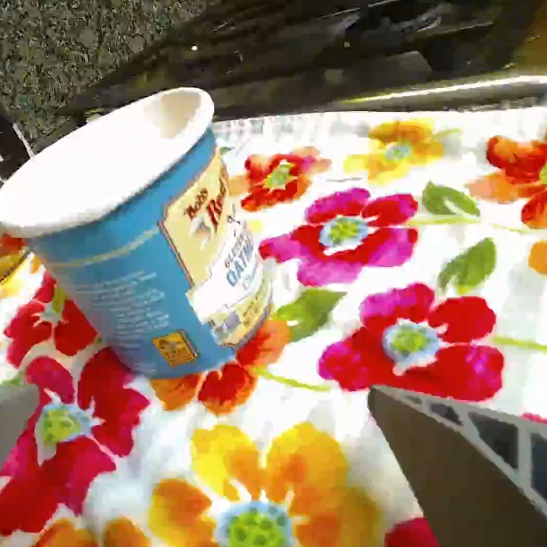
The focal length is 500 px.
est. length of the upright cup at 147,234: 0.113 m.
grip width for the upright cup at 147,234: 0.069 m.
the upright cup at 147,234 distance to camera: 0.151 m.
